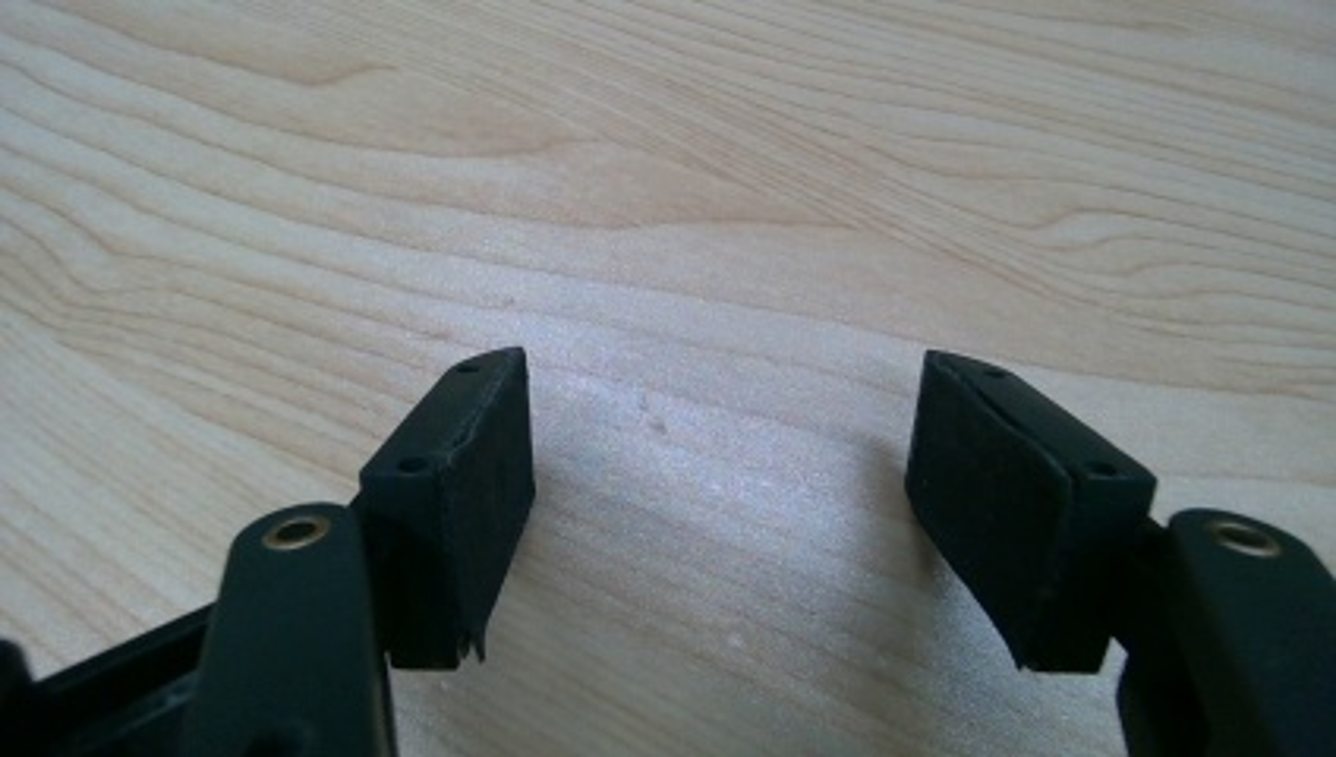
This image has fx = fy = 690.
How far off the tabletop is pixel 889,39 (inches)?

0.0 inches

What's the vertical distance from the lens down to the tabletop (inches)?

4.0 inches

